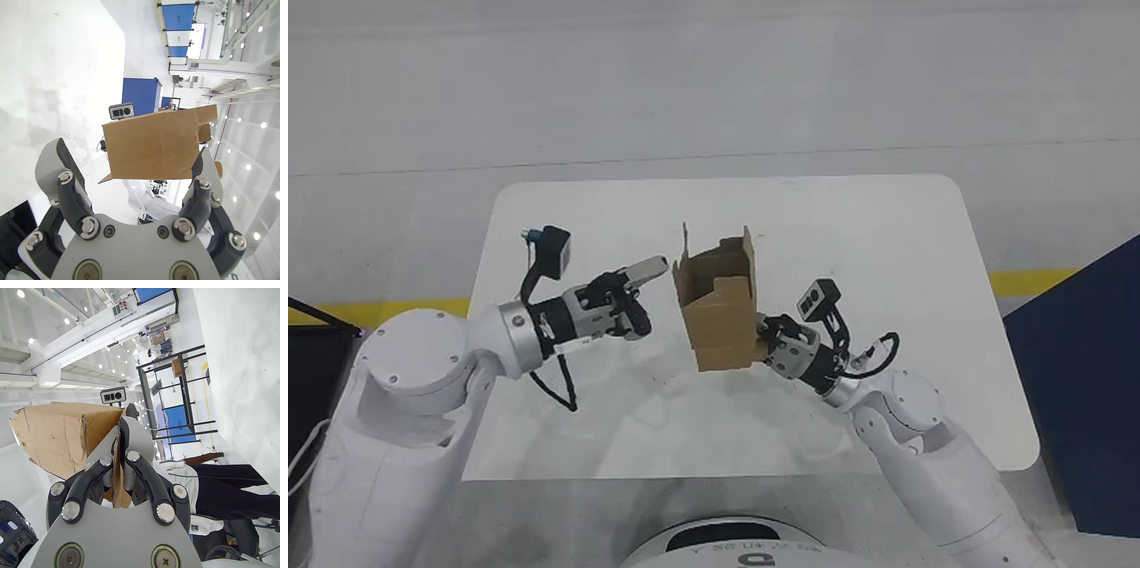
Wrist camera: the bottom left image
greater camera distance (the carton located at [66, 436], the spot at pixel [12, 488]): spot at pixel [12, 488]
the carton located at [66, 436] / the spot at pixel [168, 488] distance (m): 0.1
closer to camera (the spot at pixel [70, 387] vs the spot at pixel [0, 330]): spot at pixel [0, 330]
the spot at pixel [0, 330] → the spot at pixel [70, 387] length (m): 2.0
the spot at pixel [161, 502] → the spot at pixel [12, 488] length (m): 3.5
